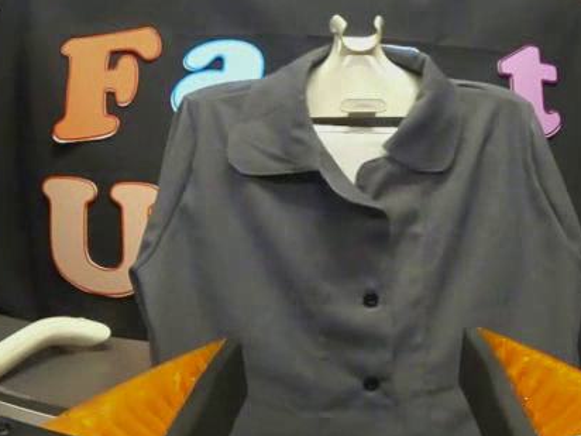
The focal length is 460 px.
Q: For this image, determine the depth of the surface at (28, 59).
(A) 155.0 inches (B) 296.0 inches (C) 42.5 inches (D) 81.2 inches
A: C
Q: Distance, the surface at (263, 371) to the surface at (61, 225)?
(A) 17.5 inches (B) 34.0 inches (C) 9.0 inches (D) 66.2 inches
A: B
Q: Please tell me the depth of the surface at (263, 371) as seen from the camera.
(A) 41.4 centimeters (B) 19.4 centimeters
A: A
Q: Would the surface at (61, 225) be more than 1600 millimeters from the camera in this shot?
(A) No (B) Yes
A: A
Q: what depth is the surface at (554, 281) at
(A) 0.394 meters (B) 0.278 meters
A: A
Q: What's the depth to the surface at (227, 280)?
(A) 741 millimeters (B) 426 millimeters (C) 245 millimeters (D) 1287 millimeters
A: B
